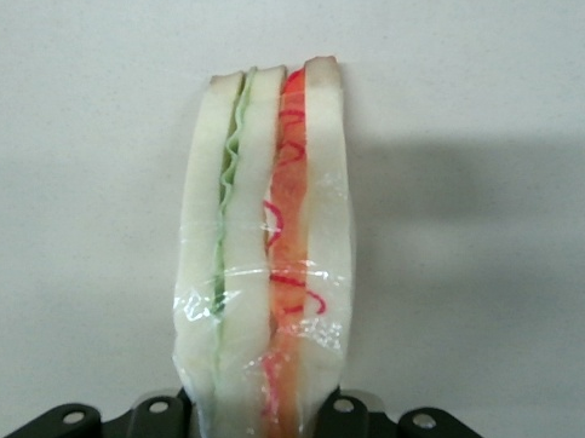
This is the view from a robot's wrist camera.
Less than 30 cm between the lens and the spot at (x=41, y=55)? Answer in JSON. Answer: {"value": true}
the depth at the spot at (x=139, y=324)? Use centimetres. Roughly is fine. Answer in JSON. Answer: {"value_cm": 21}
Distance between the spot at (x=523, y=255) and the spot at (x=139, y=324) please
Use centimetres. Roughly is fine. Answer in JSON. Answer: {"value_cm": 16}
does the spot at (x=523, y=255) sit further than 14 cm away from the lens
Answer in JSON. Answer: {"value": true}
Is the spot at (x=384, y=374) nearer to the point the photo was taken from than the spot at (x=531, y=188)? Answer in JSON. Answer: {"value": false}
